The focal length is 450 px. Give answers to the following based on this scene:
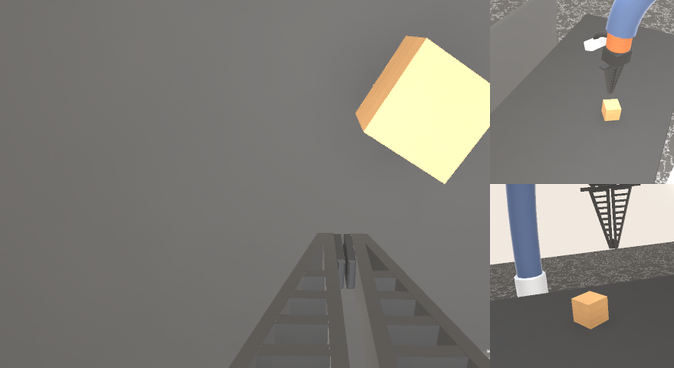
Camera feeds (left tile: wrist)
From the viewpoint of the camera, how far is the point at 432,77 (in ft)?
0.613

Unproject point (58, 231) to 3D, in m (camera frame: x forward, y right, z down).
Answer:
(0.294, -0.112, 0.030)

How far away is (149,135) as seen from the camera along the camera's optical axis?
0.265 meters

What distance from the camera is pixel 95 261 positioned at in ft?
0.976

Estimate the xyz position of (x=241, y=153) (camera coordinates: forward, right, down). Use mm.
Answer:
(260, -1, -17)

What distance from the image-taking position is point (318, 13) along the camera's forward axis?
0.230 metres

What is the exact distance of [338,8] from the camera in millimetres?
228

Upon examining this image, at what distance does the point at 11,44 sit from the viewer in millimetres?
260

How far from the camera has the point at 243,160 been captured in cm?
26.1

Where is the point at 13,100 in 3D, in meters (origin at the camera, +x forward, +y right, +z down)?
(0.270, -0.123, -0.044)

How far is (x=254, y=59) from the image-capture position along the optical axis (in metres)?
0.242

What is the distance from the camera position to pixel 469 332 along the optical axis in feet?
0.906
